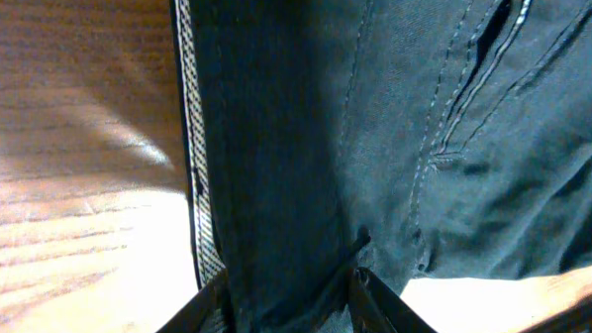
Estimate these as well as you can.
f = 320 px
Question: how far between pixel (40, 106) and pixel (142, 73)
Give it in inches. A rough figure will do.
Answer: 1 in

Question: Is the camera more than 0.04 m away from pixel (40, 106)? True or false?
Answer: true

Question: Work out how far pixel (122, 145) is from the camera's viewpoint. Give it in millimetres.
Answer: 93 mm

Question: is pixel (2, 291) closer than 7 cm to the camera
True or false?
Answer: false

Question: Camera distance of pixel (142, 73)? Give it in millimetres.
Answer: 87 mm

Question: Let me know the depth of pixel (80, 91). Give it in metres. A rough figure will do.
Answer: 0.08 m

